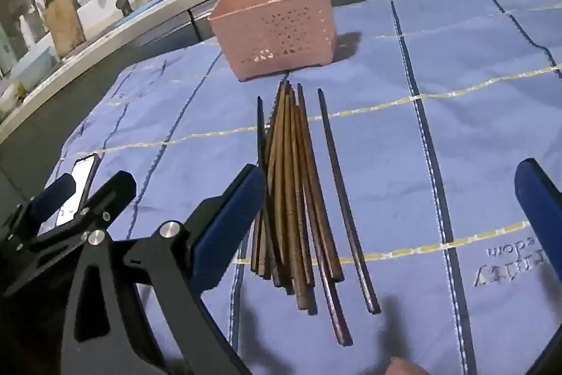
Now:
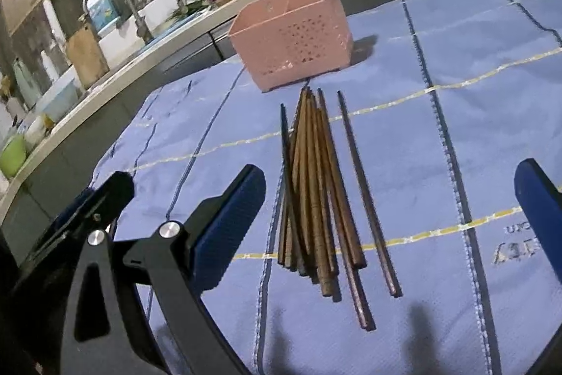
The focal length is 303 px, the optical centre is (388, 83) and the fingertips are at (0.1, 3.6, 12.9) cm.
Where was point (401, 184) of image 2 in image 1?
[382, 196]
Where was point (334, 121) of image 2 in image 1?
[313, 122]
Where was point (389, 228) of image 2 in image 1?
[367, 242]
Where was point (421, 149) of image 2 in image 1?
[404, 161]
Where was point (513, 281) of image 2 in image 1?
[493, 303]
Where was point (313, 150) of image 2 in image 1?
[290, 150]
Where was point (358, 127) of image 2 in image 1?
[338, 130]
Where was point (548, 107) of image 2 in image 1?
[536, 129]
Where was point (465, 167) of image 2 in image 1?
[448, 184]
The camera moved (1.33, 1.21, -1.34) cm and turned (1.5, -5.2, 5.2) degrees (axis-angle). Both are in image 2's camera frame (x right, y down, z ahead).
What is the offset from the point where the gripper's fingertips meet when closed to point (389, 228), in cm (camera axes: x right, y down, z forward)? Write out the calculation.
Same point in image 1: (367, 242)
Lens distortion: too large to triangulate
Depth ≈ 20.8 cm
Right of the camera ≈ 0.1 cm
Down from the camera ≈ 10.9 cm
Offset = (right, down, depth) − fingertips = (0.1, 10.9, 20.8) − (0.1, 3.6, 12.9) = (0.0, 7.3, 7.9) cm
Would closing now pinch that exact spot? no
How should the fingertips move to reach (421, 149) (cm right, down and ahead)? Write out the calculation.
Same point in image 1: (404, 161)
Lens distortion: small
Corrected for the turn = (404, 161) rotated by (-1.5, 5.2, -5.2) degrees = (439, 167)
Shift in x = 439 − 421 = 18 px
Pixels from centre = 439 − 388 = 51 px
Depth = (focal length × move right − pixels from centre × move ahead) / shift = (303 × 1.33 − 51 × (-1.34)) / 18 = (402.99 − (-68.34)) / 18 = 471.33 / 18 = 26.2 cm
Right of the camera ≈ 3.0 cm
Down from the camera ≈ 5.9 cm
Offset = (right, down, depth) − fingertips = (3.0, 5.9, 26.2) − (0.1, 3.6, 12.9) = (2.9, 2.3, 13.3) cm
Would closing now pinch that exact spot? no
